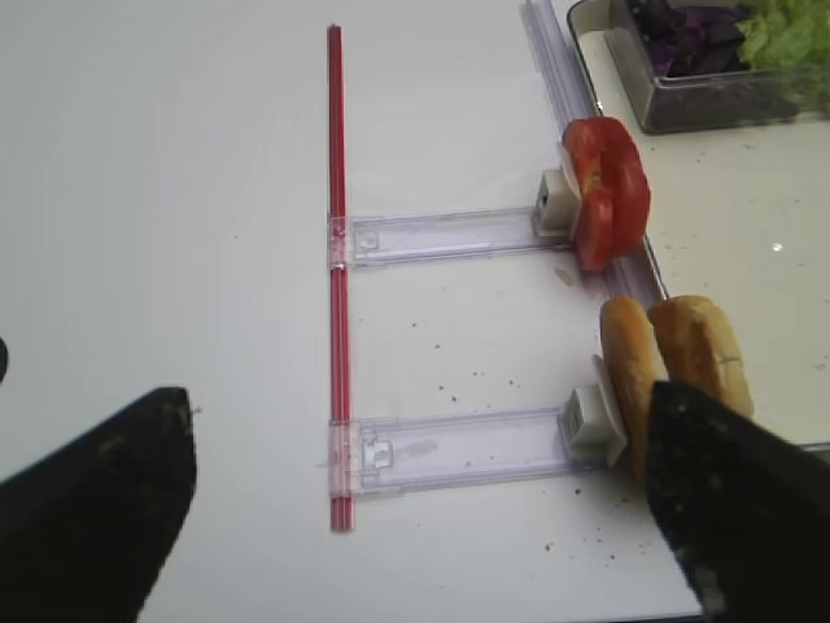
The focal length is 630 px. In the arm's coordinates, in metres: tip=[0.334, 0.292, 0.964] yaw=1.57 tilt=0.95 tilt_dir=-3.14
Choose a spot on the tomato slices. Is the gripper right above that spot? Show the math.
Tomato slices: at (610, 188)
Spot straight below the gripper: (418, 590)
Gap right in the image ≈ 0.107 m
Gap up in the image ≈ 0.189 m
Image right, in the arm's axes = (cos(yaw), sin(yaw)) = (cos(1.57), sin(1.57)) = (0.001, 1.000)
Image up, in the arm's axes = (-sin(yaw), cos(yaw)) = (-1.000, 0.001)
Move = gap right × image right + gap up × image up = 0.107 × (0.001, 1.000) + 0.189 × (-1.000, 0.001) = (-0.189, 0.107) m
New position = tip + move = (0.334, 0.292) + (-0.189, 0.107) = (0.145, 0.399) m
Length of the move = √((-0.189)² + 0.107²) = 0.217 m
Lined up (within 0.02 m)? 0.217 ≥ 0.02, so no
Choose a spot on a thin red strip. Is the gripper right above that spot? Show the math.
Thin red strip: at (335, 260)
Spot straight below the gripper: (418, 590)
Gap right in the image ≈ -0.050 m
Gap up in the image ≈ 0.188 m
Image right, in the arm's axes = (cos(yaw), sin(yaw)) = (cos(1.57), sin(1.57)) = (0.001, 1.000)
Image up, in the arm's axes = (-sin(yaw), cos(yaw)) = (-1.000, 0.001)
Move = gap right × image right + gap up × image up = -0.050 × (0.001, 1.000) + 0.188 × (-1.000, 0.001) = (-0.188, -0.050) m
New position = tip + move = (0.334, 0.292) + (-0.188, -0.050) = (0.146, 0.242) m
Length of the move = √((-0.188)² + (-0.050)²) = 0.195 m
Lined up (within 0.02 m)? 0.195 ≥ 0.02, so no
